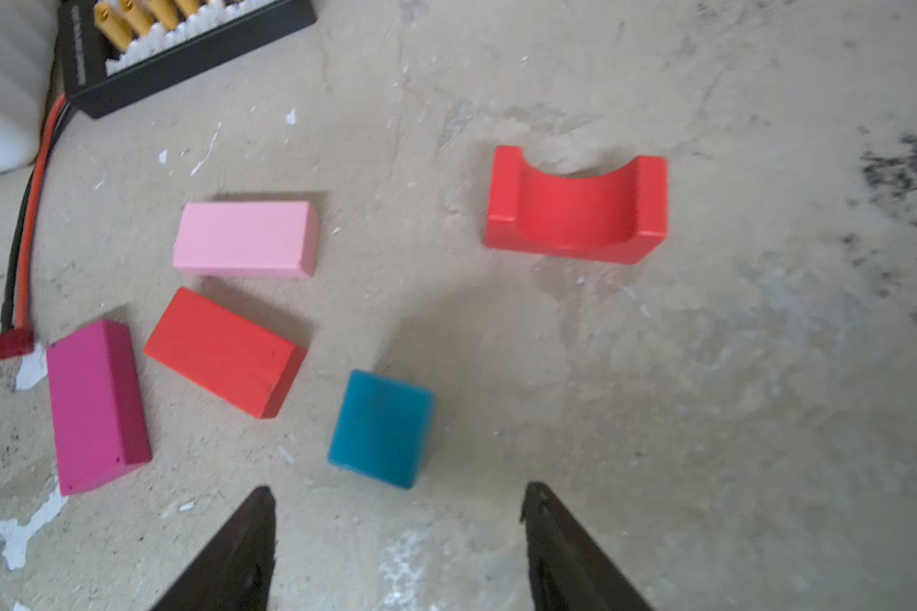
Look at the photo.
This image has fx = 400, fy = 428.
Input: Suppose the red arch located at (575, 208) stays put and the magenta bar located at (96, 406) gets nudged away from it. Seen from the camera, does the magenta bar located at (96, 406) slide right or left?
A) right
B) left
Output: B)
Input: Suppose the red bar located at (223, 351) gets flicked horizontally so it leaves the picture as soon as possible. Does it go left or right?
A) right
B) left
Output: B)
Input: If you number the objects in this photo along a horizontal line so that the blue cube located at (380, 428) gets a smaller number than the magenta bar located at (96, 406), do you start counting from the left or right?
A) left
B) right
Output: B)
Input: From the camera's view, a person staring at the red arch located at (575, 208) hears 'look at the red bar located at (223, 351)'. Which way do they turn, left or right?
A) left
B) right
Output: A)
Input: Facing the lens head-on, would the pale pink bar located at (245, 238) be off to your left or right?
A) left
B) right
Output: B)
